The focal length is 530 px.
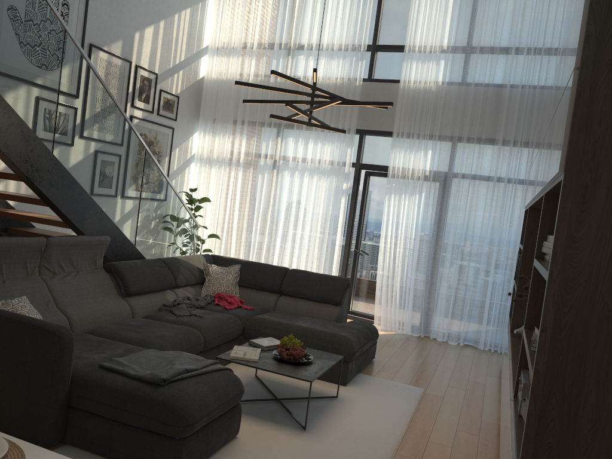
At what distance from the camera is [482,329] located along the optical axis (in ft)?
20.3

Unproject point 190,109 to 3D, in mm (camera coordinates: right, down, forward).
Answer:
(-1617, -1675, 7409)

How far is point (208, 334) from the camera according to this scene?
4.08 meters

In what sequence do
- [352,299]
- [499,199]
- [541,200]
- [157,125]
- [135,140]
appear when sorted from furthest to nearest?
[352,299], [157,125], [499,199], [135,140], [541,200]

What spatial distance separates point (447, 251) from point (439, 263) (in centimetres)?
17

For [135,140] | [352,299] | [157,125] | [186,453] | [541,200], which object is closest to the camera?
[186,453]

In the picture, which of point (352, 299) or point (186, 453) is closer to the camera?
point (186, 453)

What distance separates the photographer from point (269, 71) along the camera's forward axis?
7246 millimetres

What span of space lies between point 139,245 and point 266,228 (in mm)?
2549

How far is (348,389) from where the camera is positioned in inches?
167

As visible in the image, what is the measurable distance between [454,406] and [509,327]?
1.32 m

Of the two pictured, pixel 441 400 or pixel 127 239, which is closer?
pixel 441 400

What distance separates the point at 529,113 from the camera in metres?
6.06

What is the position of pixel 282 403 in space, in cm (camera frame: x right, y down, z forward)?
(-16, 123, 374)

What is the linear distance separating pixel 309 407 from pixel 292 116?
216cm

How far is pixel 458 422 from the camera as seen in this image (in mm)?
3902

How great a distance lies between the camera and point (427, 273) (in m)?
6.39

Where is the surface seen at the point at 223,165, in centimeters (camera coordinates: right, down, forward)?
(-116, -89, 742)

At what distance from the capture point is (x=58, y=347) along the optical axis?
2707 millimetres

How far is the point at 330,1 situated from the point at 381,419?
5.33m

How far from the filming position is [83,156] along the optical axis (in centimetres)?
417

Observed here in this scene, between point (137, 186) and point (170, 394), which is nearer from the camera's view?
point (170, 394)

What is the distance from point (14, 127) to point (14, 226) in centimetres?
182
